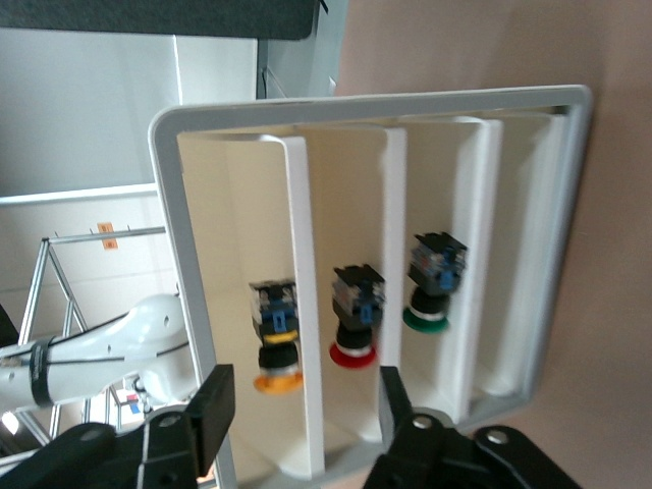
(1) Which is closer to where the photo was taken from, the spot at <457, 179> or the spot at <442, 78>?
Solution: spot at <457, 179>
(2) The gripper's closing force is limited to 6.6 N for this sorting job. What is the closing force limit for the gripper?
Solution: 6.6 N
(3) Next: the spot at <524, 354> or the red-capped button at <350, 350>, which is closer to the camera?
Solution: red-capped button at <350, 350>
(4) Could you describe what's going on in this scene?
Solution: A gripper with two black fingers is facing a light-coloured tray split into compartments by white dividers. Three of the compartments hold push-button parts with coloured caps, and one is empty. Part of a white robot arm and a metal frame can be seen on the left.
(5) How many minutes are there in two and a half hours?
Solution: There are 150 minutes in two and a half hours.
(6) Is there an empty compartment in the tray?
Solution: Yes, the compartment on the far right is empty.
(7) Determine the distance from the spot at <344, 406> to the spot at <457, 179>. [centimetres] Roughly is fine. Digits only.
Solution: 21
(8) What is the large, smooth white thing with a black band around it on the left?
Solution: It looks like part of a robot arm.
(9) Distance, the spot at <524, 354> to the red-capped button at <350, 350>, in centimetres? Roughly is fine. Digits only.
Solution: 17
